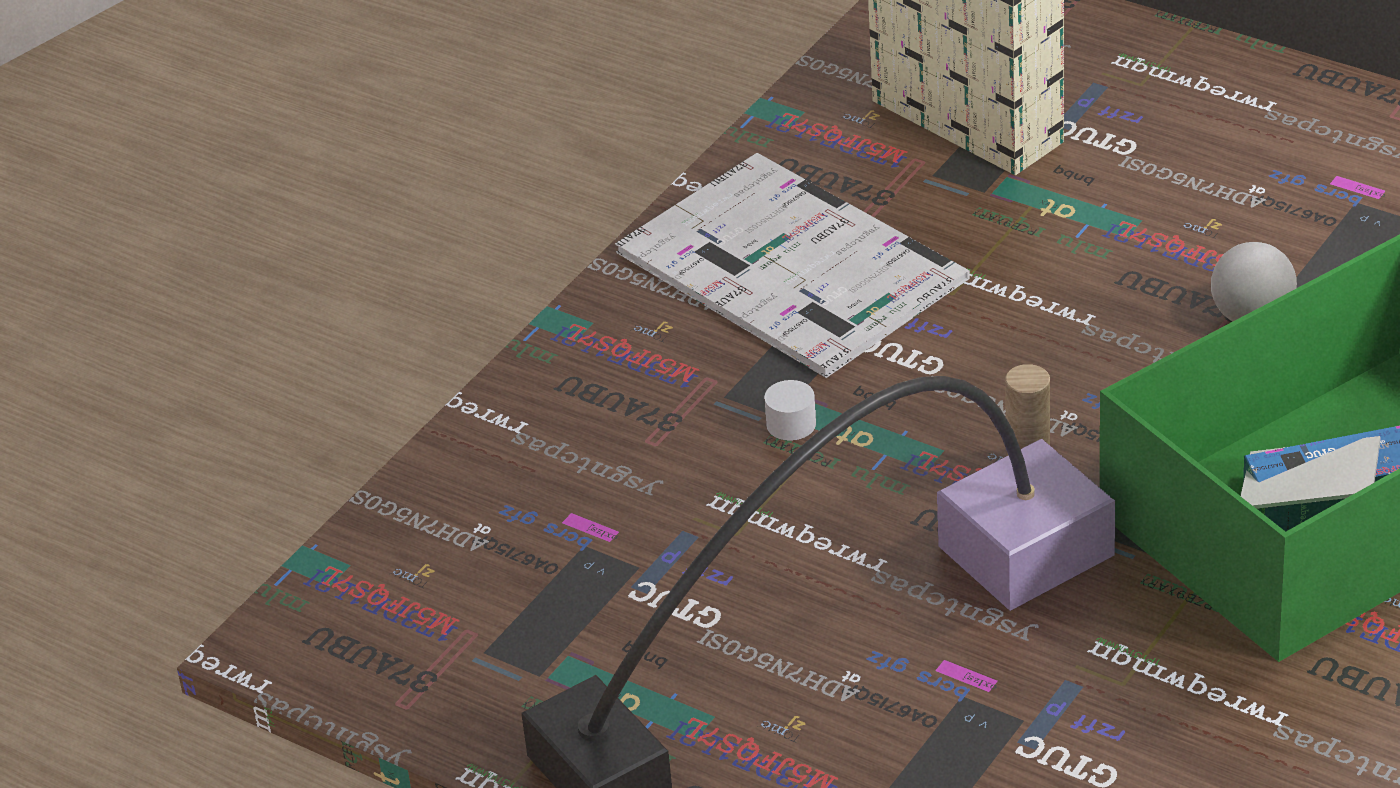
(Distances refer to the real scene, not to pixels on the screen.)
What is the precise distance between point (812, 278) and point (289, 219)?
1.733 metres

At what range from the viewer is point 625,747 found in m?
2.467

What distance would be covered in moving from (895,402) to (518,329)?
1576 mm

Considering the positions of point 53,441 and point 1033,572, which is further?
point 53,441

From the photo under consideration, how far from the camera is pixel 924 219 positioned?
297.1cm

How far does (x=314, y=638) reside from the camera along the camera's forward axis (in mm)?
2638

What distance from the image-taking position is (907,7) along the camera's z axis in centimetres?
299.9

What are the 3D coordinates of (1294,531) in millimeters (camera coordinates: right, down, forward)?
(410, 95, 2480)

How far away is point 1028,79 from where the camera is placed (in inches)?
116.47

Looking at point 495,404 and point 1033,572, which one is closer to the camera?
point 1033,572

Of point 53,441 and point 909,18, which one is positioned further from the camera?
point 53,441

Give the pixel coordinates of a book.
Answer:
[792,263]

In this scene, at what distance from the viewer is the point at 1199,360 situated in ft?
8.695

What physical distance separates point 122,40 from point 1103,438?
252.0 centimetres

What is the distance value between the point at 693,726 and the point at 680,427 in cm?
32.4

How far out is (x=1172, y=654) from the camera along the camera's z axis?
2.566 metres

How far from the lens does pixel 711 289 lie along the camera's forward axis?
290.3cm

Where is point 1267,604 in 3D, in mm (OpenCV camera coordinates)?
(399, 148, 2533)

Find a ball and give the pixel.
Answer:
(1250, 278)
